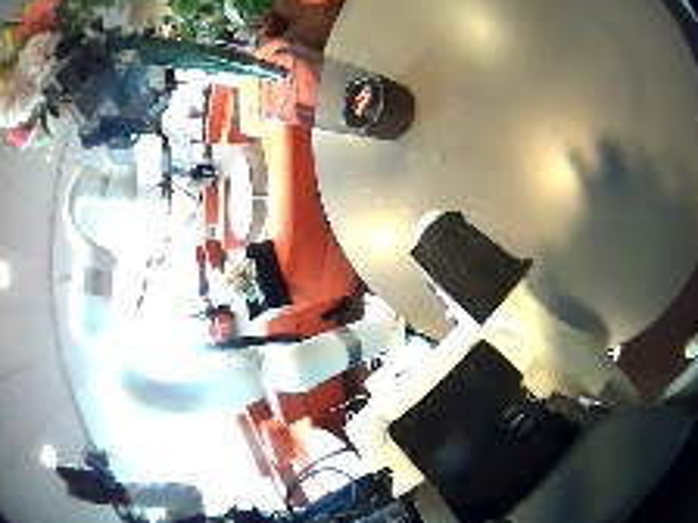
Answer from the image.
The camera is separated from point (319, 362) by 45.8 cm.
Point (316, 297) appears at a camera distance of 140.3 cm.
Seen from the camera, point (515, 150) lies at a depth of 27.2 cm.
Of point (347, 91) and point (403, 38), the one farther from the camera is point (403, 38).
